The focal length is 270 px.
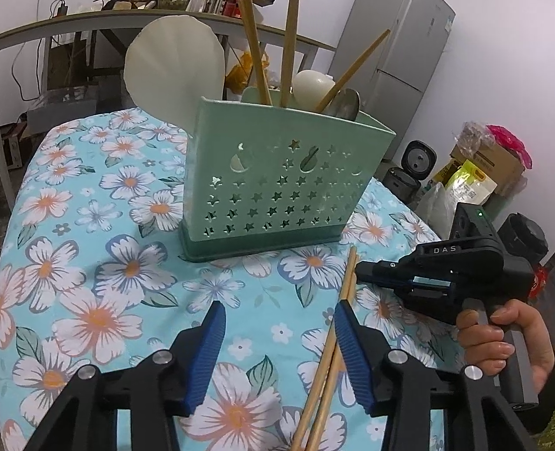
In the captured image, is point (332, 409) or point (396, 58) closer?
point (332, 409)

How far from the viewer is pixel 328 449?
0.419 ft

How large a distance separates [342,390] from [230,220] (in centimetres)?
16.4

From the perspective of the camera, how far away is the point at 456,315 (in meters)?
0.223

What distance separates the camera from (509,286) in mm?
160

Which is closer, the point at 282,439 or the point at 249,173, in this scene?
the point at 282,439

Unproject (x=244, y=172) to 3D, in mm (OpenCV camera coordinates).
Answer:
(-25, -40, 194)

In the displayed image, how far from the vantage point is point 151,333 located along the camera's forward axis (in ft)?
0.531

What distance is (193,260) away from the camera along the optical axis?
0.746ft

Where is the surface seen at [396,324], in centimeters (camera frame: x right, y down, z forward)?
(11.7, 9.6, 23.2)

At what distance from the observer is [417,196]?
1748mm

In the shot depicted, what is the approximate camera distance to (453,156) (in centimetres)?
152.7

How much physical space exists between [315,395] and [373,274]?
0.138 metres

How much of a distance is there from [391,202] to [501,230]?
147.0 centimetres

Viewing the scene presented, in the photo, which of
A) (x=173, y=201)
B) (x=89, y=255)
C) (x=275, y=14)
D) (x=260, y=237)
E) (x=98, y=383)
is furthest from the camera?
(x=275, y=14)

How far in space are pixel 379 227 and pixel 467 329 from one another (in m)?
0.197

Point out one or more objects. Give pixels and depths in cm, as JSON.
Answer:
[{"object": "flowery worktop", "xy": [76, 243], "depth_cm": 19.0}, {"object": "green holder", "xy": [279, 186], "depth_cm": 22.1}]

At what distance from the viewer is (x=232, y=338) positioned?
179 millimetres
